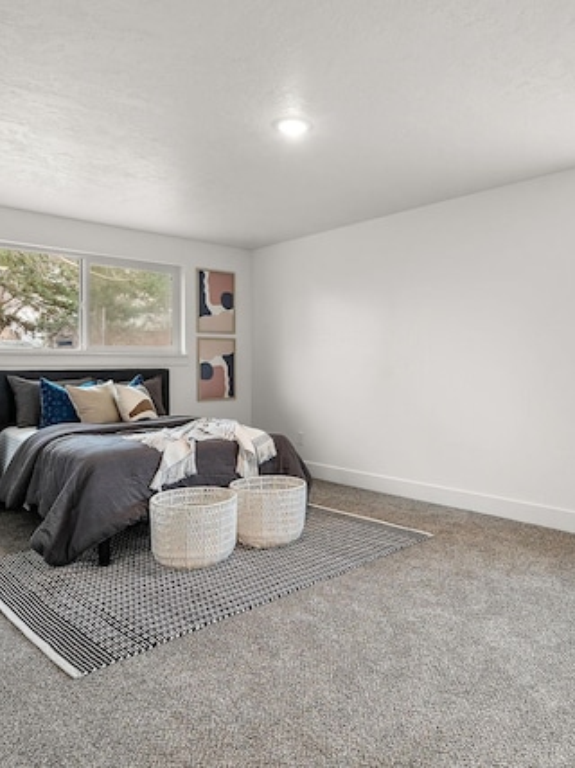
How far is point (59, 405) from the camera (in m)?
4.387
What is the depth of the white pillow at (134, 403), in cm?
455.3
